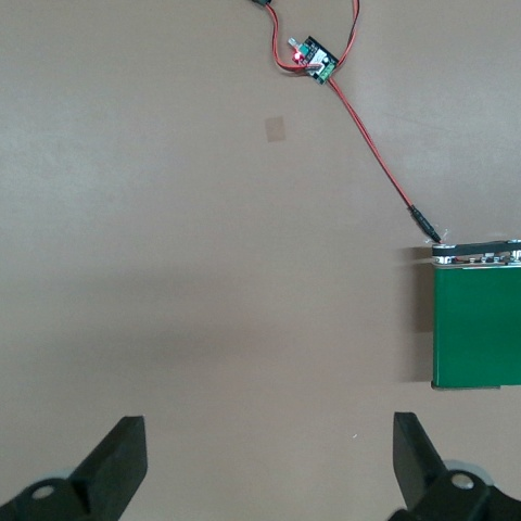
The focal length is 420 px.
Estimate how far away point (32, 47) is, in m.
0.53
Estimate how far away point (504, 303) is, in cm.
49.8
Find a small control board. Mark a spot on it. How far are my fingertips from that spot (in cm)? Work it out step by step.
Where the fingertips would meet: pixel (272, 424), depth: about 16.4 cm
Small control board: pixel (310, 54), depth: about 51.5 cm
Ahead = object depth - fingertip depth = 51.5 - 16.4 = 35.1 cm
Right of the fingertips: about 2.5 cm
Down from the fingertips: about -32.1 cm
Total distance = sqrt(ahead^2 + right^2 + down^2) = sqrt(35.1^2 + 2.5^2 + (-32.1)^2) = 47.6 cm
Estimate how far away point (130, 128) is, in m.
0.54
